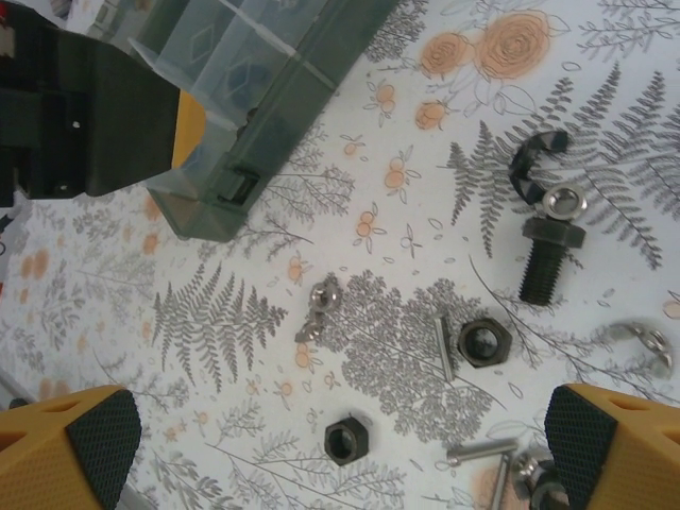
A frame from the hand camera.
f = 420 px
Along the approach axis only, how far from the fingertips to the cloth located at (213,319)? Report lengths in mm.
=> 210 millimeters.
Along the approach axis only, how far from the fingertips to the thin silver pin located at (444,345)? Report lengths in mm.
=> 112 millimeters.
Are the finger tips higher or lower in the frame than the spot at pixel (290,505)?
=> In the frame, the finger tips appear higher than the spot at pixel (290,505).
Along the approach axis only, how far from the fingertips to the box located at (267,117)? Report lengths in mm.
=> 215 millimeters.
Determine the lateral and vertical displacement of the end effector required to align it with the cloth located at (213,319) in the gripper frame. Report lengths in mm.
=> The gripper should go 104 millimeters left and 124 millimeters down.
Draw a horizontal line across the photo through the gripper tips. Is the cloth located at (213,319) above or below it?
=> In the photo, the cloth located at (213,319) is above the gripper tips.
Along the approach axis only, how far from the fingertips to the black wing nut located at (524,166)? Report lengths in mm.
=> 137 millimeters.
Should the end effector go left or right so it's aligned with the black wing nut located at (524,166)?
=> Right!
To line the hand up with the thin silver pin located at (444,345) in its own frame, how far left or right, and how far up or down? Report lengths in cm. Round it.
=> You'd move 6 centimeters right and 7 centimeters down.
